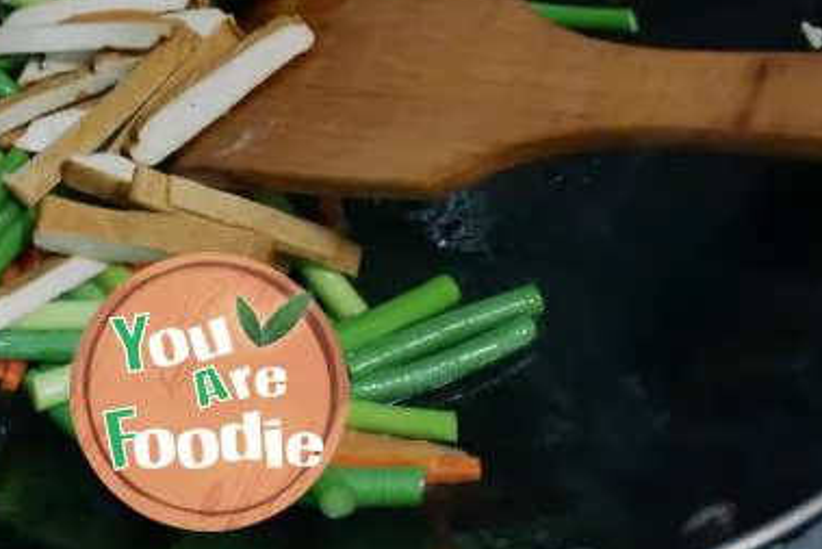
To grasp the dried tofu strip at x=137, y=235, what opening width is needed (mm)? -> 13 mm
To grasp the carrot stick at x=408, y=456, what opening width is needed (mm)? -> 6 mm
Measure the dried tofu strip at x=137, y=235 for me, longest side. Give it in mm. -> 61 mm
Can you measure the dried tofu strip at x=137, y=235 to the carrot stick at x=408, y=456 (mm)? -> 88 mm
